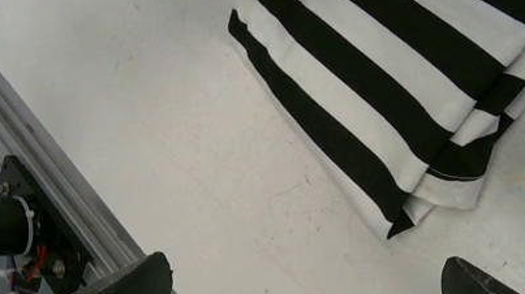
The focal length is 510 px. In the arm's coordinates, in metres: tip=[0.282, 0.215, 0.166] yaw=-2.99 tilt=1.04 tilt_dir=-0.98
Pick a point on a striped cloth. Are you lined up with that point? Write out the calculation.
Striped cloth: pixel (431, 9)
Going straight down, the gripper lands at: (481, 246)
Gap right in the image ≈ -0.017 m
Gap up in the image ≈ 0.122 m
Image right, in the arm's axes = (cos(yaw), sin(yaw)) = (cos(-2.99), sin(-2.99)) = (-0.989, -0.151)
Image up, in the arm's axes = (-sin(yaw), cos(yaw)) = (0.151, -0.989)
Move = gap right × image right + gap up × image up = -0.017 × (-0.989, -0.151) + 0.122 × (0.151, -0.989) = (0.035, -0.118) m
Target = tip + move = (0.282, 0.215) + (0.035, -0.118) = (0.317, 0.097) m
Distance to move = √(0.035² + (-0.118)²) = 0.123 m
Lined up (within 0.02 m)? 0.123 ≥ 0.02, so no
